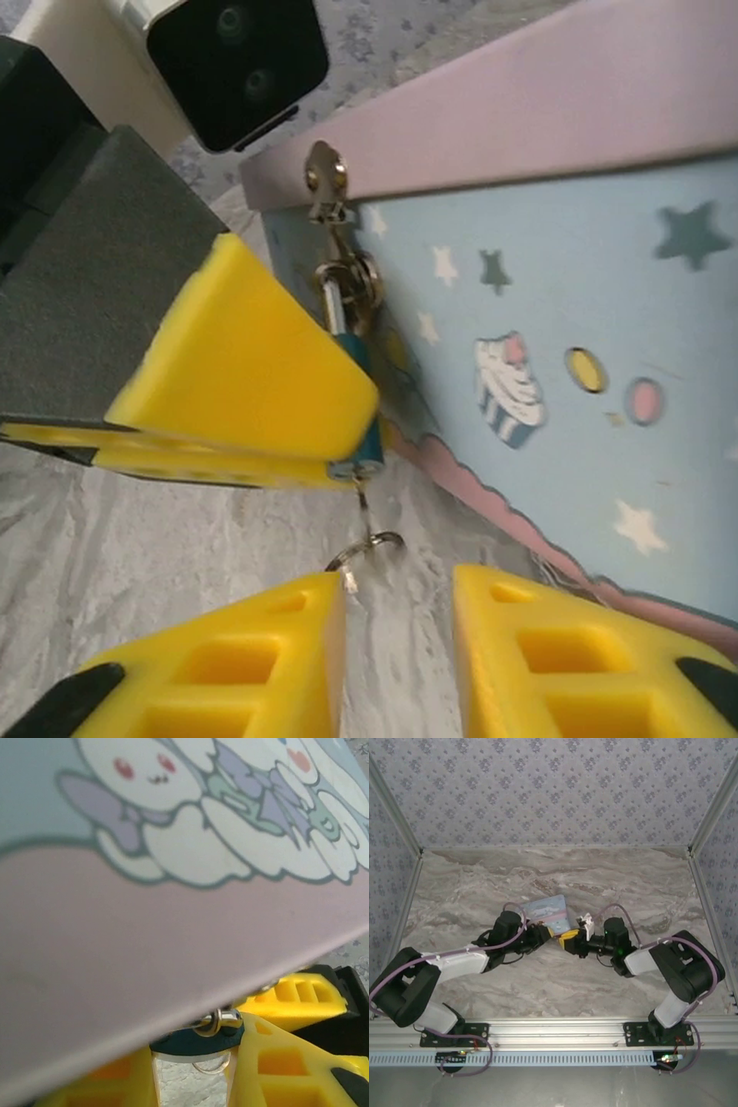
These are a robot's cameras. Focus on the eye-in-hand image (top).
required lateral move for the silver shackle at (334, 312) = left
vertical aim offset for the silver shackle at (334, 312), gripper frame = up: 3.3 centimetres
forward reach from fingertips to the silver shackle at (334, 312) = 3.9 centimetres
